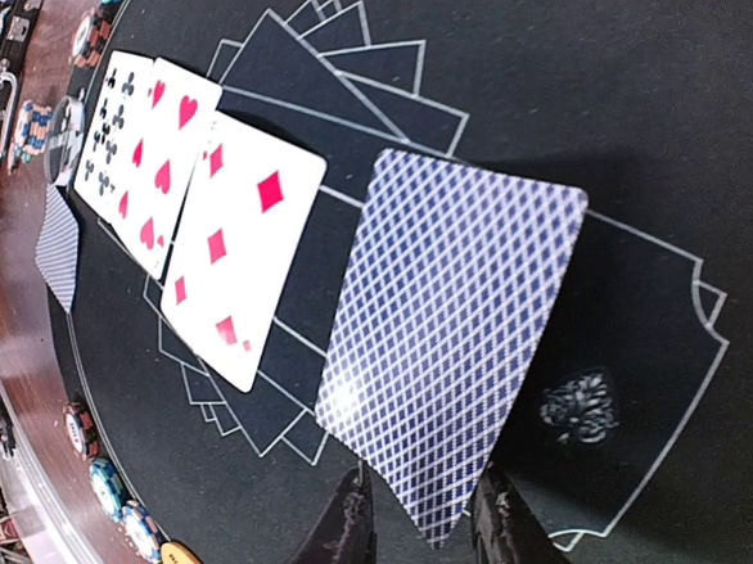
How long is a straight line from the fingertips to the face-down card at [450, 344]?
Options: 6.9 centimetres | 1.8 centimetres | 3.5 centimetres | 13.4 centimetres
3.5 centimetres
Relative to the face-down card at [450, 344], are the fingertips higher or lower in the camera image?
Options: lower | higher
lower
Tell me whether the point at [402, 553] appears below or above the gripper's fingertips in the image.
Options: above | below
below
